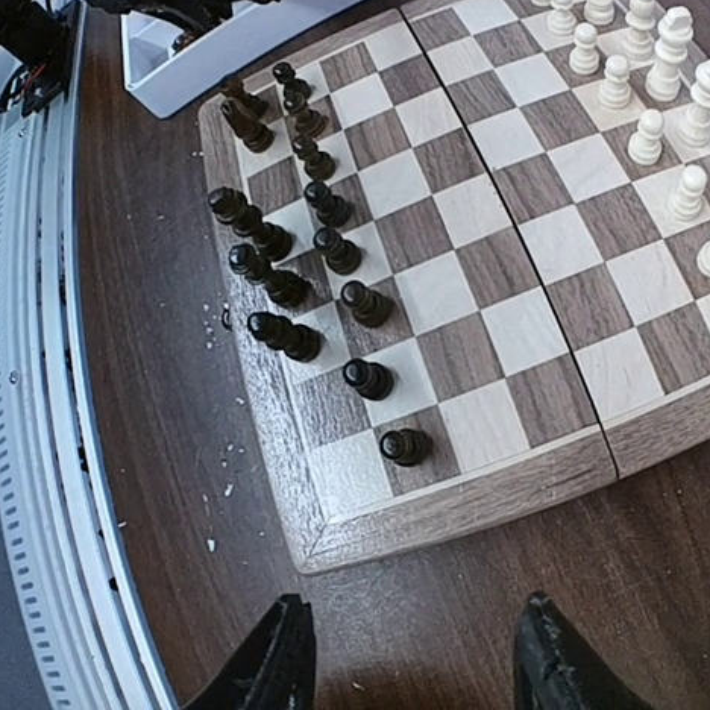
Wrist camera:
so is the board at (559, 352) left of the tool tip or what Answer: no
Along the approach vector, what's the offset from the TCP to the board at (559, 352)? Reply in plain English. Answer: Along the gripper's pointing direction, the board at (559, 352) lies ahead of the fingertips by 12.1 cm.
